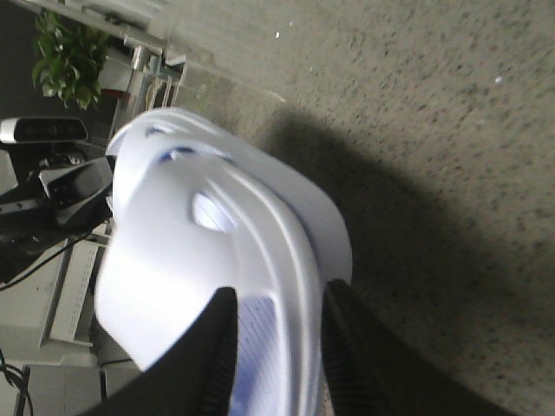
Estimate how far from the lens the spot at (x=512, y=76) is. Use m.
0.182 metres
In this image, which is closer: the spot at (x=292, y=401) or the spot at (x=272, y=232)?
The spot at (x=292, y=401)
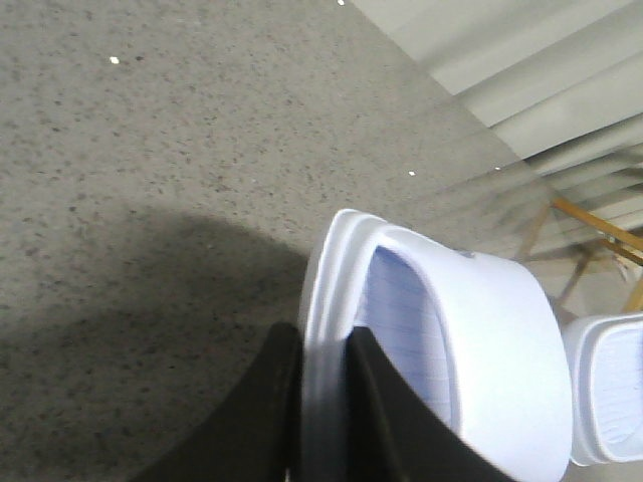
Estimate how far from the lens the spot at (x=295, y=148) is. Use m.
0.315 metres
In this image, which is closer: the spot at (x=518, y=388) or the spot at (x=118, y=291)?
The spot at (x=518, y=388)
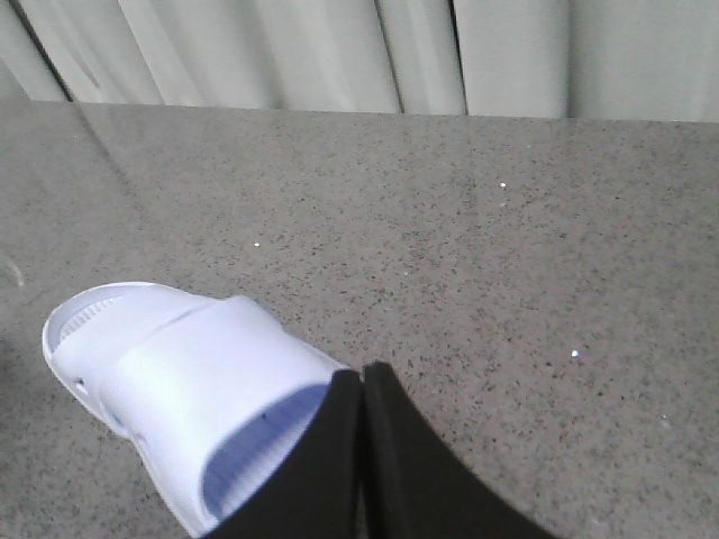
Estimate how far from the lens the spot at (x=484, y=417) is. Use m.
0.300 metres
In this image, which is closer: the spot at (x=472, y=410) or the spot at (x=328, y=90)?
The spot at (x=472, y=410)
